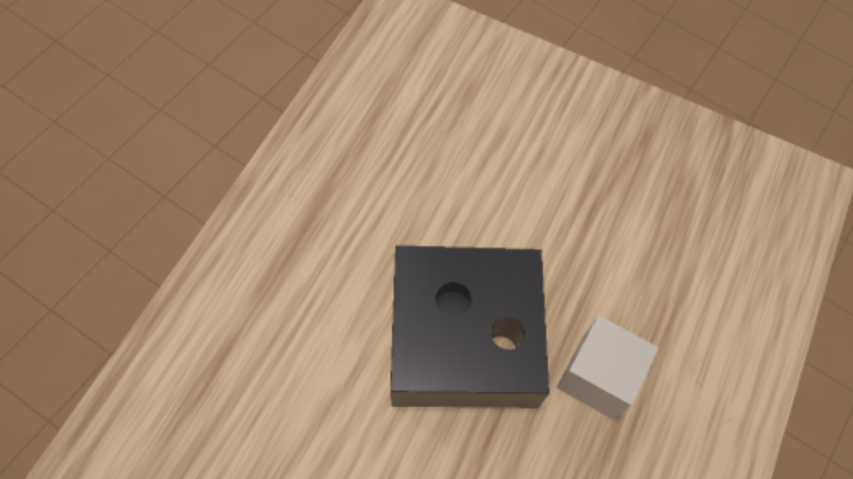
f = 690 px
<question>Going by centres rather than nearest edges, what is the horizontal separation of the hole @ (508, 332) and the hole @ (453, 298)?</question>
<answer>28 mm.</answer>
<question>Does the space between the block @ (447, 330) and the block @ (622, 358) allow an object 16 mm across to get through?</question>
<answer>No.</answer>
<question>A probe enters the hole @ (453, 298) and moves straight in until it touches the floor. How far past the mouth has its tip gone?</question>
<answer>11 mm.</answer>
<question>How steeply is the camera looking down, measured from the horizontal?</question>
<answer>63 degrees.</answer>
